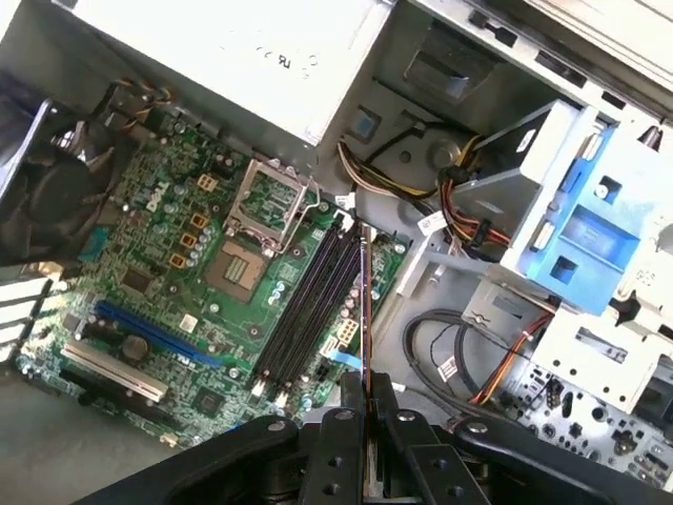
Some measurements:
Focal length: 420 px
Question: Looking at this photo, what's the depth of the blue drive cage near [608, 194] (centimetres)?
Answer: 19.9 cm

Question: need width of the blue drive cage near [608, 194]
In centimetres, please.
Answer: 4.4 cm

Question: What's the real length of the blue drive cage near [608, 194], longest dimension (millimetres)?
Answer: 81 mm

